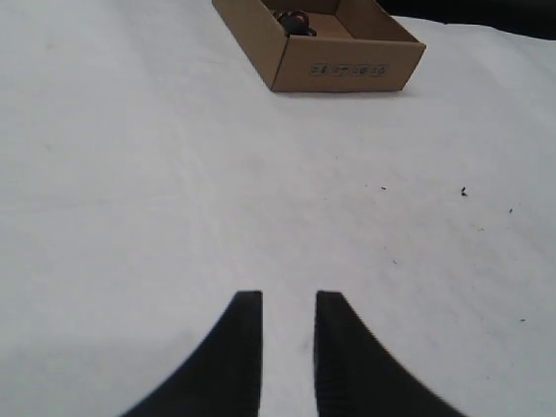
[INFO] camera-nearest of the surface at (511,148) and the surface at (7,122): the surface at (7,122)
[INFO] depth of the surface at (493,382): 10.6 in
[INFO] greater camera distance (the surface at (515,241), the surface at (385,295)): the surface at (515,241)
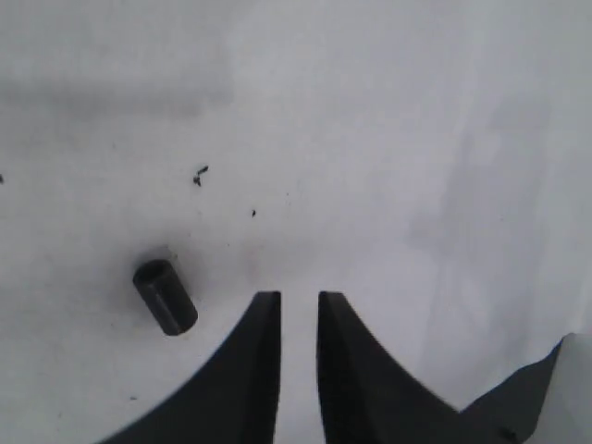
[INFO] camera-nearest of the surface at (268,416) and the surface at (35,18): the surface at (268,416)
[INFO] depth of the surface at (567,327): 24.3 in
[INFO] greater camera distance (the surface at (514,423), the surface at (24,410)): the surface at (514,423)
